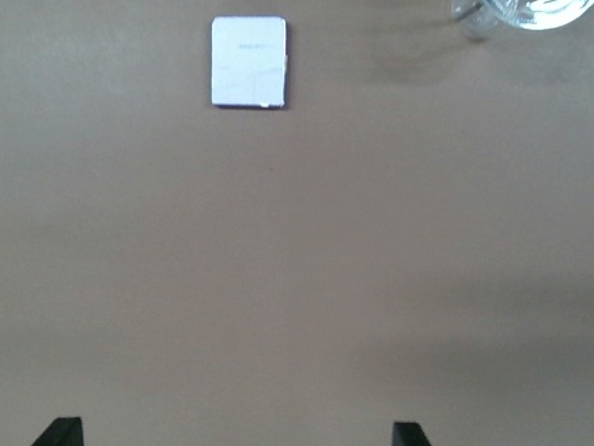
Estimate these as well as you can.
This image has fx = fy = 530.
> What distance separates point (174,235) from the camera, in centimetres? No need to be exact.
58 centimetres, roughly.
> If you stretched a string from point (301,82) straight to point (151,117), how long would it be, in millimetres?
~162 millimetres
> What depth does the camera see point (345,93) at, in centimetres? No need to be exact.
Somewhere near 55 centimetres.
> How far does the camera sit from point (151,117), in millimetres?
557 millimetres, roughly.
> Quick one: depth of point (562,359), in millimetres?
Depth: 580 millimetres.
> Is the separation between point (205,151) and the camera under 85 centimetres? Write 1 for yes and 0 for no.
1
